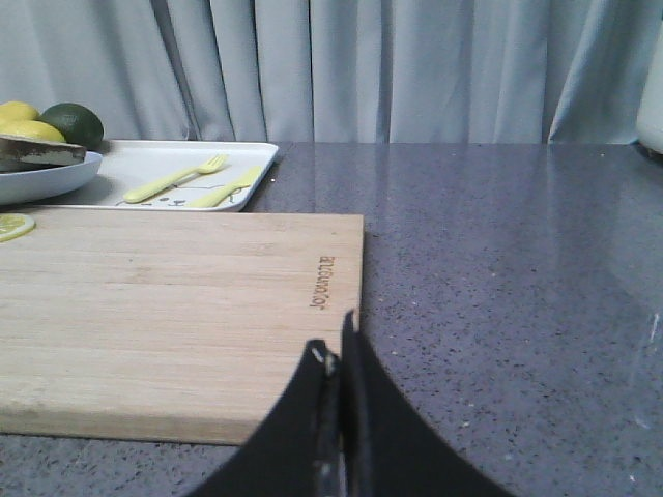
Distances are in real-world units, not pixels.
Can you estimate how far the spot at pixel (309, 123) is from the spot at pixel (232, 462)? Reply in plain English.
It comes to 0.721 meters.

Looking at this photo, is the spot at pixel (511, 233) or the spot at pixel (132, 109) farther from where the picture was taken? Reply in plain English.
It would be the spot at pixel (132, 109).

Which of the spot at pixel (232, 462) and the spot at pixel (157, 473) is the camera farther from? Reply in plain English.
The more distant is the spot at pixel (157, 473).

